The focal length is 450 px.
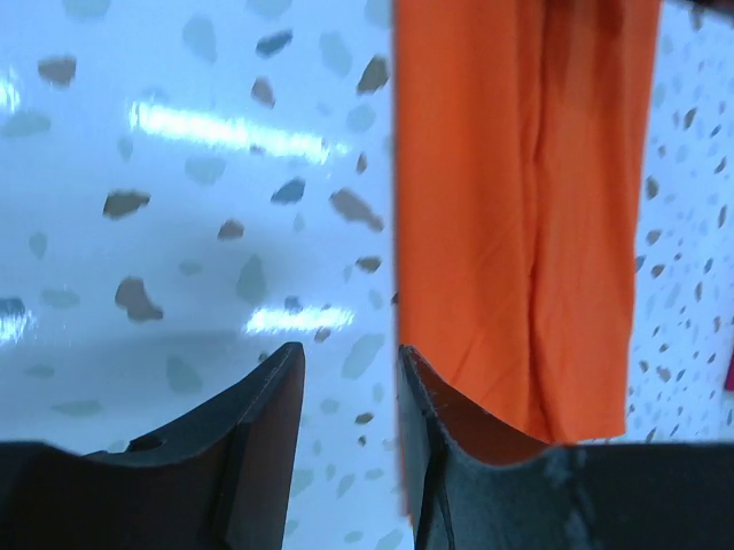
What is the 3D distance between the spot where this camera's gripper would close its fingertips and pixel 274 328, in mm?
58

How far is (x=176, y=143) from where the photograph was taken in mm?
161

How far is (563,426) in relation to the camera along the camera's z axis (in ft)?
0.940

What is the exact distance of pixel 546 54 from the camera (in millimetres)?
238

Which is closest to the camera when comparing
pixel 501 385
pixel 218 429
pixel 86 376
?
pixel 218 429

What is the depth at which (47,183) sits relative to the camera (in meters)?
0.144

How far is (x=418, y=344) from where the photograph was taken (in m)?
0.234

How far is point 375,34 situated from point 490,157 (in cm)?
8.3

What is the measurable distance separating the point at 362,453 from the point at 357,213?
12.3 centimetres

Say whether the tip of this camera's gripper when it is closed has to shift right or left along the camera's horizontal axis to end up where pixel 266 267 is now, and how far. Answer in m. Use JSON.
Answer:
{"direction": "left", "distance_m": 0.037}

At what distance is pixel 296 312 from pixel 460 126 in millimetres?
120

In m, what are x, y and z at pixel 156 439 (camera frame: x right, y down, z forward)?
(-0.036, 0.026, 0.073)

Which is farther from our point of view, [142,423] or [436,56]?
[436,56]

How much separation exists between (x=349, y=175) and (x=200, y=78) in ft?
0.230

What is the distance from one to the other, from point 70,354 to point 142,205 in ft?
0.191

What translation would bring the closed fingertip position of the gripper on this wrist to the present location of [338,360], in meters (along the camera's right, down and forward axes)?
(-0.009, 0.015, 0.066)

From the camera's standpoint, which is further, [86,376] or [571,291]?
[571,291]

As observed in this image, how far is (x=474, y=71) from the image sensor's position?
216 millimetres

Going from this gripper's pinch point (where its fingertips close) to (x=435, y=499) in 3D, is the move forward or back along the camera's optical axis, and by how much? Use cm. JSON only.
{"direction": "back", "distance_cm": 7.8}

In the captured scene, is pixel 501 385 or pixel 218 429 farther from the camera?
pixel 501 385

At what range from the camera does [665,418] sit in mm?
412

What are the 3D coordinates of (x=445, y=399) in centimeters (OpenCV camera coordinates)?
(1.5, 2.6, 9.6)

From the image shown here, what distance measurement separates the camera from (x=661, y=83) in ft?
1.033

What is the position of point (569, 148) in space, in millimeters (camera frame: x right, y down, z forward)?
(115, -77, 263)

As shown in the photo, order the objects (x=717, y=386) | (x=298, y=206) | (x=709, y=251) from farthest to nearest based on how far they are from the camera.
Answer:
(x=717, y=386), (x=709, y=251), (x=298, y=206)

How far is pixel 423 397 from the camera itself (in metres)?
0.098

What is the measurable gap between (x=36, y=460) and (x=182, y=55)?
16.1 centimetres
